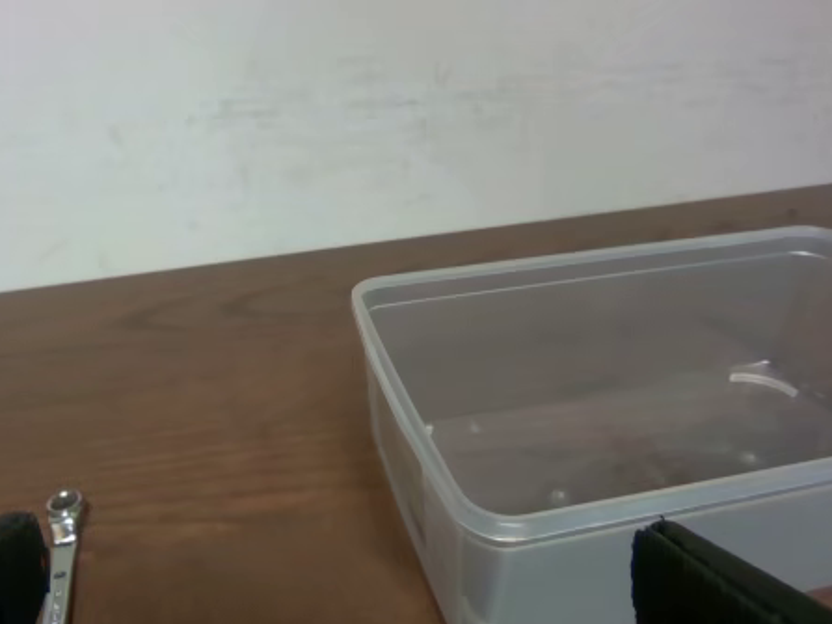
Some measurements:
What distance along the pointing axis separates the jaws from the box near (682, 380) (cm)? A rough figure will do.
I'd say 29 centimeters.

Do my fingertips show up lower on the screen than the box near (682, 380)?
Yep.

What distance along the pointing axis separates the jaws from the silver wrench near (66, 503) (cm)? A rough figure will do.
I'd say 19 centimeters.

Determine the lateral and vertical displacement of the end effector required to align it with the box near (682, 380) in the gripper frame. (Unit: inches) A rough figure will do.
The sideways and vertical offset from the gripper's axis to the box near (682, 380) is 9 inches to the right and 5 inches down.

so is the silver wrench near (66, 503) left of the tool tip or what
yep

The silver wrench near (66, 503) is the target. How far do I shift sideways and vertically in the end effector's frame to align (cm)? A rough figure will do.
It's 15 centimeters to the left and 16 centimeters down.

